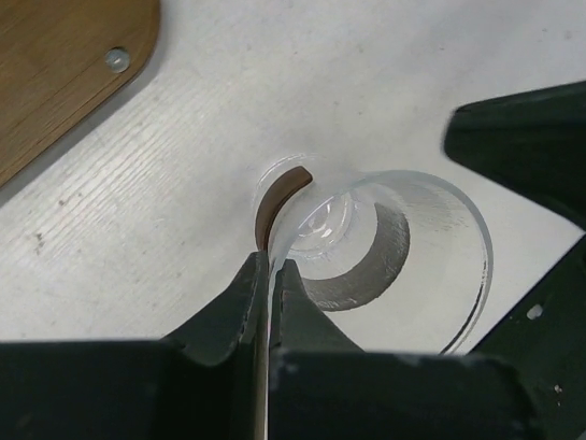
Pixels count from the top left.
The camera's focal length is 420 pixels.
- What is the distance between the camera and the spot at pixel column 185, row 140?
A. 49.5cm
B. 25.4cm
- B
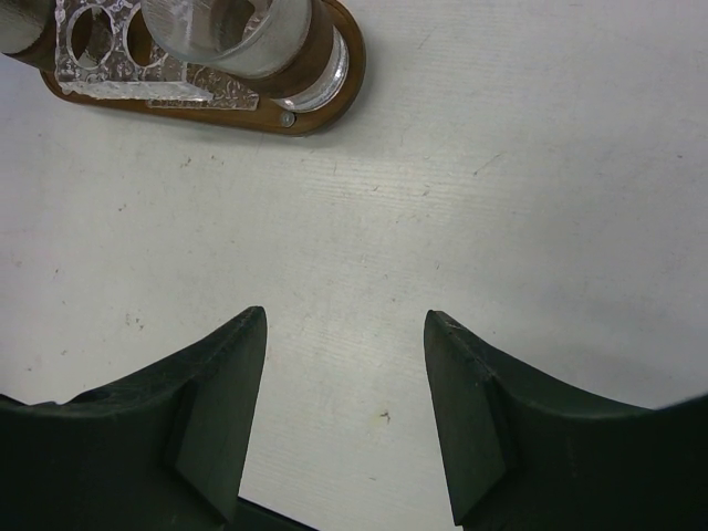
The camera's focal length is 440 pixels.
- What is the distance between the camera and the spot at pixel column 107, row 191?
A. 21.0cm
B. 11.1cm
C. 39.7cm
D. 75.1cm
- C
